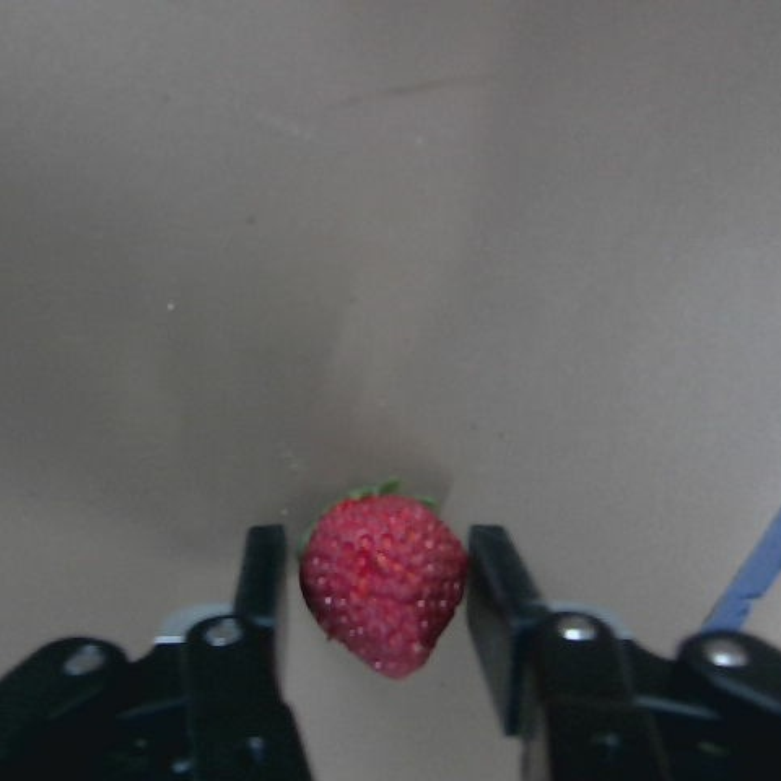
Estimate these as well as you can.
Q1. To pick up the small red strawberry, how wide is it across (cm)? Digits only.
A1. 3.0

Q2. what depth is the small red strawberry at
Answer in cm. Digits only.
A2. 13.3

